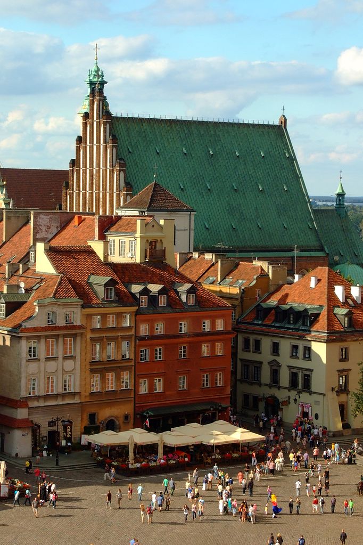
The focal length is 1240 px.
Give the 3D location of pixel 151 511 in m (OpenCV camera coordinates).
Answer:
(-1.88, 15.21, 79.12)

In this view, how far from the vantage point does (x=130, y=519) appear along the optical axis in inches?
3118

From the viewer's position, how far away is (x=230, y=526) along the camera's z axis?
78.9 metres

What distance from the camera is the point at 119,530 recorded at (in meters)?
76.8

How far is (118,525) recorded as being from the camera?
3063 inches

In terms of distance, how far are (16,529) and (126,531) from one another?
6.77 meters

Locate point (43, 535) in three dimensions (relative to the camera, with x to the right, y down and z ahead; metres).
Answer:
(-8.33, 15.83, 75.00)

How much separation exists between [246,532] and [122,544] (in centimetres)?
843

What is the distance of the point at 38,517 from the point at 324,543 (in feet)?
59.5

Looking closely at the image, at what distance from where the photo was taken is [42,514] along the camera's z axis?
261 ft

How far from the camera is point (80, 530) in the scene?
76.0m

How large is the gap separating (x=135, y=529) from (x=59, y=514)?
17.9 feet

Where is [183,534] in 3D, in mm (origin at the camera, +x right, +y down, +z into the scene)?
(147, 16122, 76562)

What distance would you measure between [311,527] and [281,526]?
1.92 m

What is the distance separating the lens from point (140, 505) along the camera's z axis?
79875mm

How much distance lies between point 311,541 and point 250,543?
383cm

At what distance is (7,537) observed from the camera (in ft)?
243

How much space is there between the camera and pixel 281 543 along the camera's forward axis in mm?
72062
